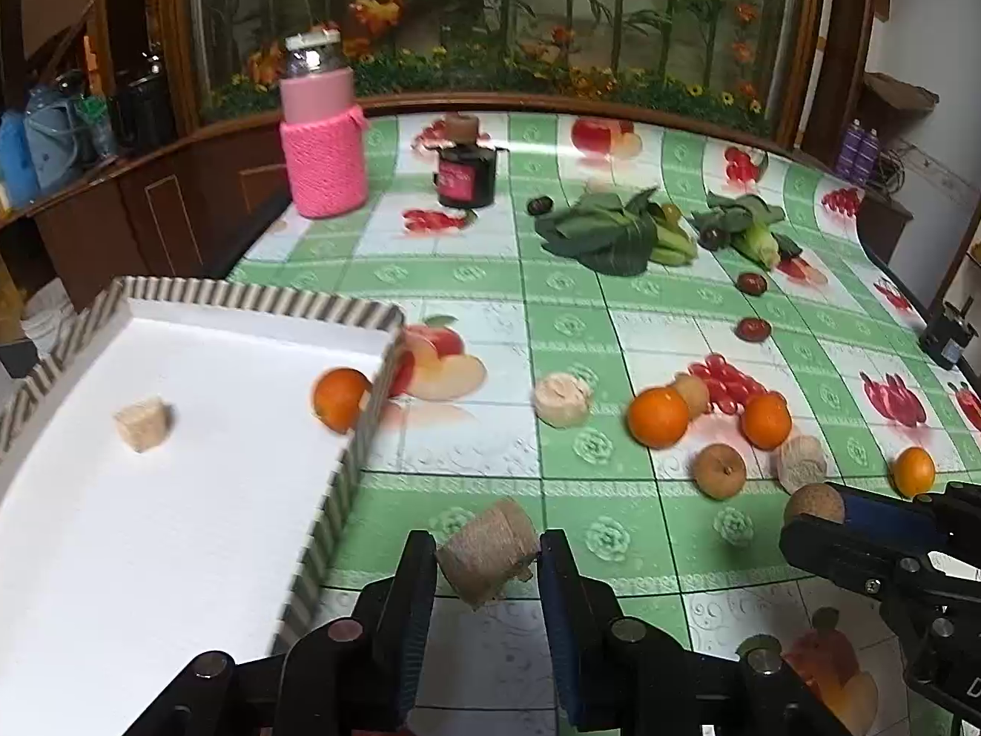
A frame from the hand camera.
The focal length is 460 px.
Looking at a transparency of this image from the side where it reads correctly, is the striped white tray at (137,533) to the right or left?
Left.

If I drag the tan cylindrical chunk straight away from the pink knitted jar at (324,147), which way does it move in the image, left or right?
Right.

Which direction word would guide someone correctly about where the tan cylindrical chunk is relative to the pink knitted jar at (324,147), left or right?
Right.

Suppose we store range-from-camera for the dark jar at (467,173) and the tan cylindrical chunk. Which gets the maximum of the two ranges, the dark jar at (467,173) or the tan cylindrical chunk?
The dark jar.

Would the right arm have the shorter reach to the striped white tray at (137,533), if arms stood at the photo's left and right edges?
No.

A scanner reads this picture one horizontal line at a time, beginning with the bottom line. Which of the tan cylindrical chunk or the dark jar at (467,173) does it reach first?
The tan cylindrical chunk.

